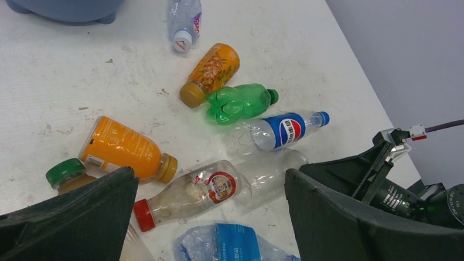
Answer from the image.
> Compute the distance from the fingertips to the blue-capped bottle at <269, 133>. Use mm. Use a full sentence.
The straight-line distance between the gripper tips and the blue-capped bottle at <269, 133> is 281 mm.
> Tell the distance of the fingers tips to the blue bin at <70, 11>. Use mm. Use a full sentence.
The blue bin sits 358 mm from the gripper's fingertips.
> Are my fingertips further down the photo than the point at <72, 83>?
Yes.
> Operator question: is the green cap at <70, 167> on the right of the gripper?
No
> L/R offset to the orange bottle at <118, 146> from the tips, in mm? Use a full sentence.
Measured sideways from the fingers, the position of the orange bottle at <118, 146> is 116 mm to the left.
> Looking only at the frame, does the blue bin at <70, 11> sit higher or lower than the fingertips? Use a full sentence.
In the frame, the blue bin at <70, 11> appears higher than the fingertips.
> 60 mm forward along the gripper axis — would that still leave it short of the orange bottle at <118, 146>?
Yes
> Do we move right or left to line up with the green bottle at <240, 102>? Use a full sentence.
To center on the green bottle at <240, 102>, the arm must translate right.
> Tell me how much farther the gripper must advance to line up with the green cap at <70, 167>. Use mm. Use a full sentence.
For the fingertips to be even with the green cap at <70, 167>, the arm must advance 79 mm.
